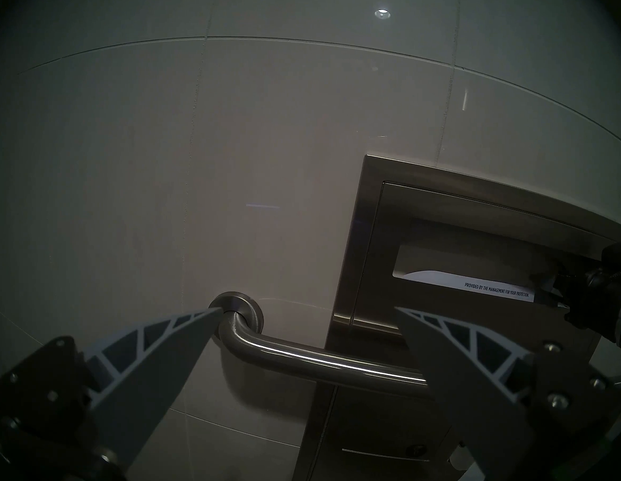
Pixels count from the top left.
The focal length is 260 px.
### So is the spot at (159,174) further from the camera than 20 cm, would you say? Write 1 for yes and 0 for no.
1

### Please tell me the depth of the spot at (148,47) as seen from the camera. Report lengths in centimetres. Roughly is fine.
30 cm

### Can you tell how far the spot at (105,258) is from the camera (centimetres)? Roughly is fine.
38 cm

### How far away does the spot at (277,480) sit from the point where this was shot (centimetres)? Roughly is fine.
45 cm

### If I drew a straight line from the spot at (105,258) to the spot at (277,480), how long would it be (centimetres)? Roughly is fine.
54 cm

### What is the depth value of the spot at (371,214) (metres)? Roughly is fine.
0.31 m

